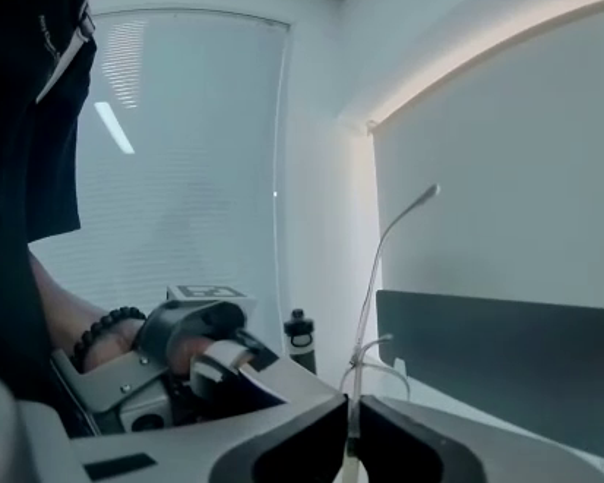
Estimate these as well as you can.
If I'm looking through this camera, how far away is the point at column 553, row 378? Use a full sentence.
The distance from the camera to the point at column 553, row 378 is 5.9 inches.

If I'm looking through this camera, how far away is the point at column 442, row 163? Use a full sentence.
The distance from the camera to the point at column 442, row 163 is 22.3 inches.

If I'm looking through this camera, how far away is the point at column 338, row 122? Use a full sentence.
The distance from the camera to the point at column 338, row 122 is 34.9 inches.

If I'm looking through this camera, how far away is the point at column 421, row 122? Use a full sentence.
The distance from the camera to the point at column 421, row 122 is 25.3 inches.

If I'm looking through this camera, how far away is the point at column 490, row 245? Use a full sentence.
The distance from the camera to the point at column 490, row 245 is 16.3 inches.

